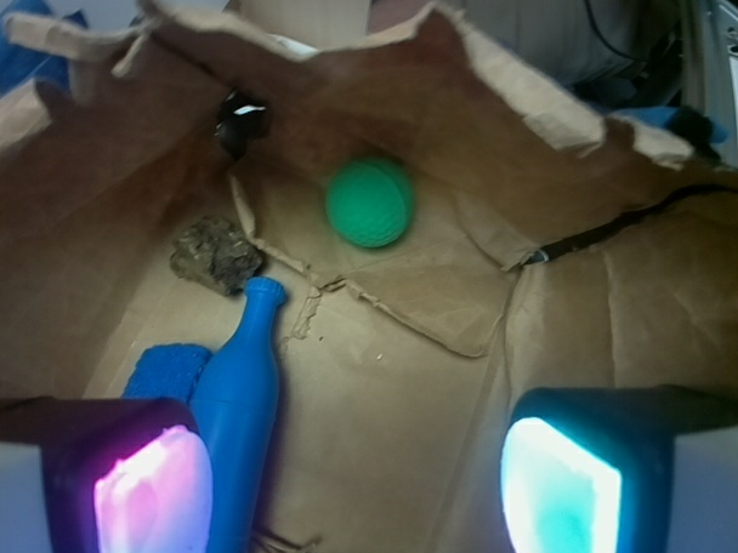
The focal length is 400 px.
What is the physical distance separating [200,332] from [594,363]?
16.3cm

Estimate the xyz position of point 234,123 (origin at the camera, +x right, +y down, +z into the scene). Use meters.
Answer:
(-0.063, -0.073, 0.185)

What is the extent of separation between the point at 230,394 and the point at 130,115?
0.100m

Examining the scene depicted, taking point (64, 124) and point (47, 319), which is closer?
point (64, 124)

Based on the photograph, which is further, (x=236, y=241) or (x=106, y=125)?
(x=236, y=241)

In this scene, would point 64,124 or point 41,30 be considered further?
point 64,124

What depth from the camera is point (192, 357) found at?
15.6 cm

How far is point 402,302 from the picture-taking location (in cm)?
18.8

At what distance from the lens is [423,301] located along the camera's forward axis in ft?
0.620

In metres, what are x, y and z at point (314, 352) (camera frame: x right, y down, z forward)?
(-0.024, 0.034, 0.180)

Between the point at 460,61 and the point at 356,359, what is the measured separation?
128mm

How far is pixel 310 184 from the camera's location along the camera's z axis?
20.1 centimetres

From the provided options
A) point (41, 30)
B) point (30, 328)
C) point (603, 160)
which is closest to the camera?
point (41, 30)

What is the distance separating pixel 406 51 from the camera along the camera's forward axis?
0.291 ft

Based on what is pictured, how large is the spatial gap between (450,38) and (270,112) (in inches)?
4.57

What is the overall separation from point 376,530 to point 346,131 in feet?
0.573

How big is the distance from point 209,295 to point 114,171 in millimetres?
68

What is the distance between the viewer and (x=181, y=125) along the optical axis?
136 mm

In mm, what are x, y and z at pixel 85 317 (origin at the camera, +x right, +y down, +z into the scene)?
(-122, 17, 161)

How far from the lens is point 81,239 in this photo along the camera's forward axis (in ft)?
0.492

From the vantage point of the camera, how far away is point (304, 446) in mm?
166

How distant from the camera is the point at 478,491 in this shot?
0.169 m

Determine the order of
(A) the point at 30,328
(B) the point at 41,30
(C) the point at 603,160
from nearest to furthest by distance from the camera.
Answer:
(B) the point at 41,30 < (C) the point at 603,160 < (A) the point at 30,328
